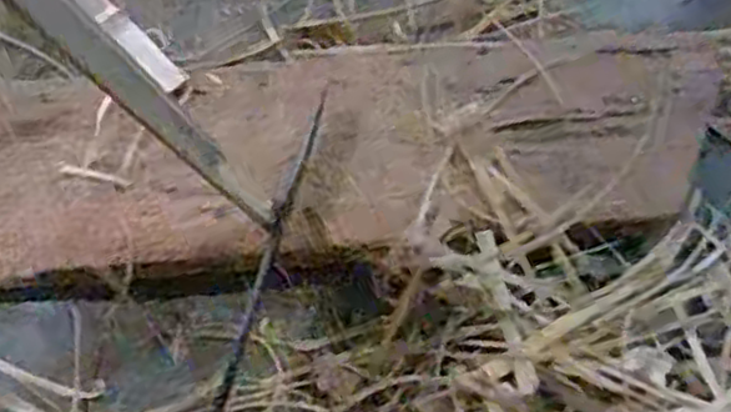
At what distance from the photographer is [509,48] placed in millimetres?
529

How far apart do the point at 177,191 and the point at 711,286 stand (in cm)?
31.2

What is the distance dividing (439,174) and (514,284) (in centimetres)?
7.4

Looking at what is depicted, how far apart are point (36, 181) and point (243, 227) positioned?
0.410ft

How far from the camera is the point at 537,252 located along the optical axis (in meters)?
0.488

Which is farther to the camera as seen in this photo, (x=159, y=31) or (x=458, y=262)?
(x=159, y=31)

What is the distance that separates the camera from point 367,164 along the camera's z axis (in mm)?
501

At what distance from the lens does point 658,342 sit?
0.492 metres

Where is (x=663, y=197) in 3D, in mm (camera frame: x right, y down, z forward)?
(171, -5, 509)

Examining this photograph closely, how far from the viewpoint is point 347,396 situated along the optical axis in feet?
1.622

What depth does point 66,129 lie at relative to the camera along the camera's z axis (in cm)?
49.8

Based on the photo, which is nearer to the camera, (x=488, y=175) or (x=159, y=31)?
(x=488, y=175)

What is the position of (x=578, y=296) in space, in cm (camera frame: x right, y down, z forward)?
(11.8, 5.0, 49.0)

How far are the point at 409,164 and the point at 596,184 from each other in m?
0.106

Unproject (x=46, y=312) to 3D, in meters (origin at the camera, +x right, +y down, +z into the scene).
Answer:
(-0.192, 0.064, 0.515)

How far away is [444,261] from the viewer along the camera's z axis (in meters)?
0.485

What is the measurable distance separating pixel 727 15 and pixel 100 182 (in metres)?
0.438

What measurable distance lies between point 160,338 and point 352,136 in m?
0.165

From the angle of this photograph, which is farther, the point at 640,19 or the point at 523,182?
the point at 640,19

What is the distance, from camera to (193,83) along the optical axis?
505mm

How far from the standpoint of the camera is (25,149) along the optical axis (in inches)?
19.57
